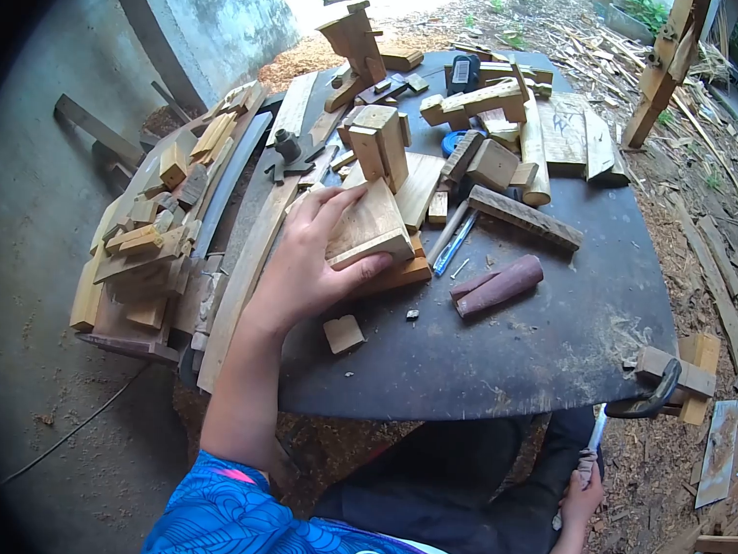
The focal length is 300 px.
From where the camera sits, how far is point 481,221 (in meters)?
0.351

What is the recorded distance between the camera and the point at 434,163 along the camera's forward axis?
0.372 metres

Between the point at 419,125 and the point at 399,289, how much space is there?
0.297 metres

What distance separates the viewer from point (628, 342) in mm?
238

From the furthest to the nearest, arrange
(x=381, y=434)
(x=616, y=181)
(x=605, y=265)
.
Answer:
(x=381, y=434) → (x=616, y=181) → (x=605, y=265)

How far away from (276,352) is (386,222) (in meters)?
0.170

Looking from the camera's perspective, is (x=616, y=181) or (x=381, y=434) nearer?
(x=616, y=181)

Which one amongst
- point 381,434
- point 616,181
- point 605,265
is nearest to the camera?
point 605,265

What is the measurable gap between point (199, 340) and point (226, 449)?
156 mm

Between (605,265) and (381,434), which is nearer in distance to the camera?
(605,265)

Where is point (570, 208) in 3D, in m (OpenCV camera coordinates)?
(0.266, -0.096, 0.326)

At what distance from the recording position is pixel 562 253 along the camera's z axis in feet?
0.996

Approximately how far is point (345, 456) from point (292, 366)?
780 millimetres

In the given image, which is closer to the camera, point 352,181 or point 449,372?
point 449,372

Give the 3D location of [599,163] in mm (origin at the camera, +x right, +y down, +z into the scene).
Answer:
(317, -168, 306)

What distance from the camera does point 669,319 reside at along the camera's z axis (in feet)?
0.747

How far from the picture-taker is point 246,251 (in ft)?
1.370

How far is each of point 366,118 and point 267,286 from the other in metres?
0.194

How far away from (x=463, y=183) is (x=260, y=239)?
11.72 inches

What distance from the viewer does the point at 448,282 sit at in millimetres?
329

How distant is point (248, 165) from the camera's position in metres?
0.633

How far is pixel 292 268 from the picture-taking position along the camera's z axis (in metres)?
0.272

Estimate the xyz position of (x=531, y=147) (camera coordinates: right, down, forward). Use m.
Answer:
(0.210, -0.177, 0.330)
